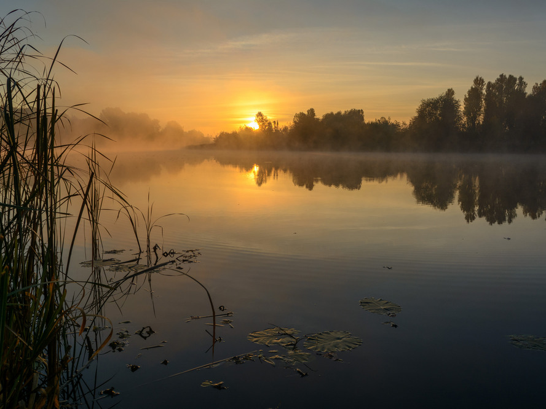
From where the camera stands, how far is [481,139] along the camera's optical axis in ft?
161

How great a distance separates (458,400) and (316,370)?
890 mm

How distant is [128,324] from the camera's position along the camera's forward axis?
3415 mm

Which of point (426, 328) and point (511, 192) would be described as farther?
point (511, 192)

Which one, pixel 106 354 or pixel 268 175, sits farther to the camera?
pixel 268 175

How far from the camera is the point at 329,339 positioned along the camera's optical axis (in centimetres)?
321

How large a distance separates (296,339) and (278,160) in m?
30.6

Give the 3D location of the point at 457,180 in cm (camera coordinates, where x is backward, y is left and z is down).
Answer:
(-1742, -781, -103)

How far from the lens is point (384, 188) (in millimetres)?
13787

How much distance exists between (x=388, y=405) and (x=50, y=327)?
1970 millimetres

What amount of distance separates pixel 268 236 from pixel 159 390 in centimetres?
420

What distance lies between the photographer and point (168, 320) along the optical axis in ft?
11.5

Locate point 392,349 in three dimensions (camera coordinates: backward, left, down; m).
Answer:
(-3.11, -0.91, 1.10)

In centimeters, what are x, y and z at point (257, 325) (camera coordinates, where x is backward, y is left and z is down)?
(-343, 13, 102)

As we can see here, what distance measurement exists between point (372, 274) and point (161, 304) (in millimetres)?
2462

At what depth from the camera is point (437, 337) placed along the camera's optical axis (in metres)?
3.32

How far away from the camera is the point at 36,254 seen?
2.12 m

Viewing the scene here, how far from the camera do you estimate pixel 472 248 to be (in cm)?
610

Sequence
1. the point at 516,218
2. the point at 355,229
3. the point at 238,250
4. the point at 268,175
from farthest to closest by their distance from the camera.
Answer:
the point at 268,175
the point at 516,218
the point at 355,229
the point at 238,250

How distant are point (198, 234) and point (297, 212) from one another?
2890mm

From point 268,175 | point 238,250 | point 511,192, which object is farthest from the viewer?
point 268,175

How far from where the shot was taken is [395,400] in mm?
2558

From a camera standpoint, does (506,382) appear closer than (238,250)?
Yes
